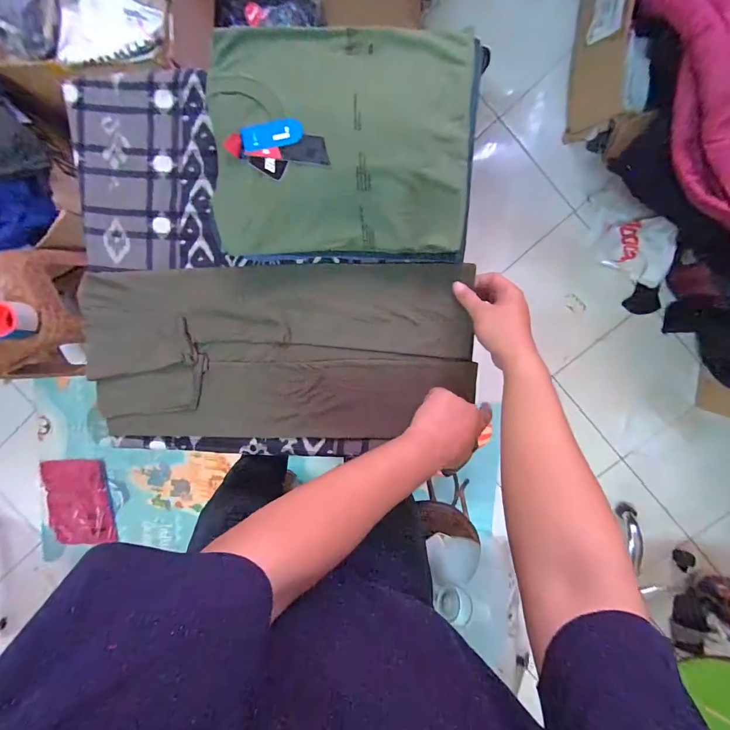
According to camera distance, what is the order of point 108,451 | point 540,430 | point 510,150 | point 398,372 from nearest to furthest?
point 540,430 → point 398,372 → point 510,150 → point 108,451

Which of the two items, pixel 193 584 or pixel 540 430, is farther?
pixel 540 430

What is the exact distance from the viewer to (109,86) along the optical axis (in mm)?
572

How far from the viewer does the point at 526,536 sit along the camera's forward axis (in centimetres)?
37.4

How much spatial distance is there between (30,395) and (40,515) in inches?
23.66

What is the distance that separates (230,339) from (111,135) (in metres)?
0.372

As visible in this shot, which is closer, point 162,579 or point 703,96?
point 162,579

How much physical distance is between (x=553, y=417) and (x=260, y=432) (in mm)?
447

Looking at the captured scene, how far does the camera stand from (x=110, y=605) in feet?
0.849

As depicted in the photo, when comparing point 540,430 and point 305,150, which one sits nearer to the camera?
point 540,430

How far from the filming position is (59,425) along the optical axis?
1565 mm

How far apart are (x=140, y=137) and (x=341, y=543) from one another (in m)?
0.672

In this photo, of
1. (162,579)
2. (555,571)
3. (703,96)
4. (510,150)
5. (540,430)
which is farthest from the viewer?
(510,150)

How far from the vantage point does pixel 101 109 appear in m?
0.575

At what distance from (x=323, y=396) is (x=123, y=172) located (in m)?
0.483

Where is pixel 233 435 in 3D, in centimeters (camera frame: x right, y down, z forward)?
(-22.6, 12.1, 62.7)

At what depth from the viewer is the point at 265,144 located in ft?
1.589

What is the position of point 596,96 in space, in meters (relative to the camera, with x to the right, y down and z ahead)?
(0.712, -0.826, 1.121)

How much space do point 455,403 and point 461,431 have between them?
0.038 metres

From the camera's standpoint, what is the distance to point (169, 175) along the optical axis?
1.903 ft

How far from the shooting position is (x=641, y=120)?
103.7 centimetres

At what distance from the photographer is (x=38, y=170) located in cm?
111.6

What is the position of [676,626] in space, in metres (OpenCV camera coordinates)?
(1.177, 0.987, 1.376)
